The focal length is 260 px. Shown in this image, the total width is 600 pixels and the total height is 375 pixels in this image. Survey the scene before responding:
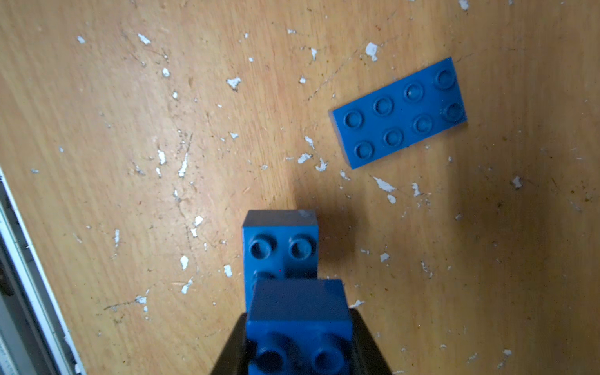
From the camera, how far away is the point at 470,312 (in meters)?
0.19

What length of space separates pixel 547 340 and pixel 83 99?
337mm

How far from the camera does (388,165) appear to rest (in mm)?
161

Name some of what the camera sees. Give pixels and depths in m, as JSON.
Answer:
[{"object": "small blue square brick", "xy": [298, 309], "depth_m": 0.079}]

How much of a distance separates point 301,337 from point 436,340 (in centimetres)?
16.3

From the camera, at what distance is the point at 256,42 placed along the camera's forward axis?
14.1 cm

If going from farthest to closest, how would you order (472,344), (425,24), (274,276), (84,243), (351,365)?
(472,344) → (84,243) → (425,24) → (274,276) → (351,365)

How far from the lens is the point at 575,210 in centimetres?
17.2

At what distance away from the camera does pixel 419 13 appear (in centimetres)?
14.1

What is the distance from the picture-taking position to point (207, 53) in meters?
0.14

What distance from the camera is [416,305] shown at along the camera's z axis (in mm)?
185

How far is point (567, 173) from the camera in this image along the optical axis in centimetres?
16.6

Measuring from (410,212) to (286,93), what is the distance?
4.02 inches

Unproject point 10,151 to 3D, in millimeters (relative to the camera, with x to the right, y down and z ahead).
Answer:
(-176, -20, 152)

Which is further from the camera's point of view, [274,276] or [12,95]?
[12,95]

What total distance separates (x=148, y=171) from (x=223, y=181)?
0.05m

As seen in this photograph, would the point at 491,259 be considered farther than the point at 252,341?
Yes

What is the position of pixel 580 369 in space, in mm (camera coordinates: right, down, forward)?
(202, 122, 203)
